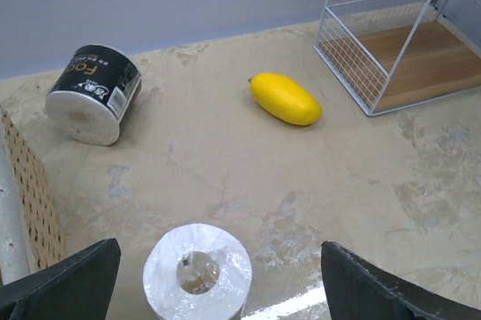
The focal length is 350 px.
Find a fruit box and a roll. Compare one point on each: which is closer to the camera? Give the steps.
Fruit box: at (16, 207), depth: about 26.5 cm
Roll: at (198, 272), depth: about 31.5 cm
Compare the depths: 26.5 < 31.5
Closer to the camera: fruit box
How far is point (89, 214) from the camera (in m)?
0.45
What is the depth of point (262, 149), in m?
0.53
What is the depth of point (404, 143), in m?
0.55
